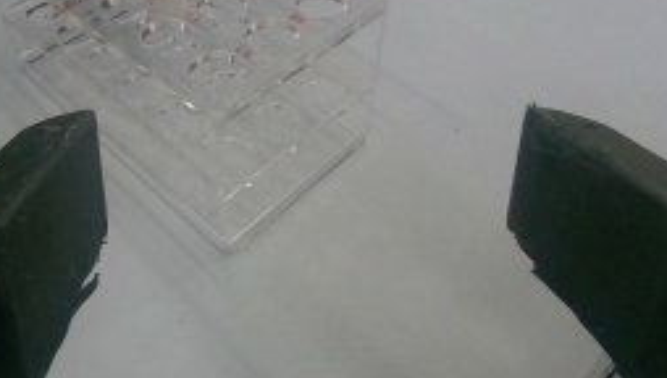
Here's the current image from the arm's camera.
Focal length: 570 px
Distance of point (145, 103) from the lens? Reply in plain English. Point (145, 103) appears at a camera distance of 8.3in.
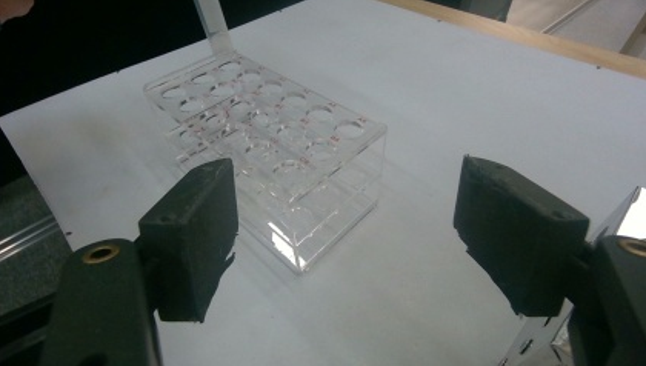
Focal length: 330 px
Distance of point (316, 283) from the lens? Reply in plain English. Point (316, 283) appears at a camera distance of 8.1in.
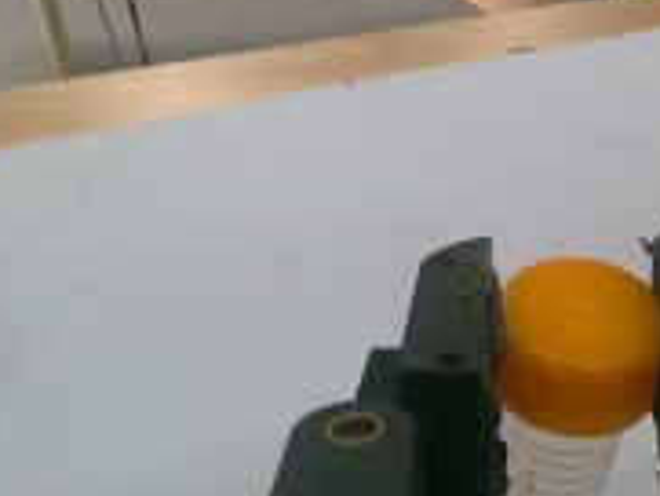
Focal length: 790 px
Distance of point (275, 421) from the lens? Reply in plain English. Point (275, 421) appears at a camera distance of 10.5in.
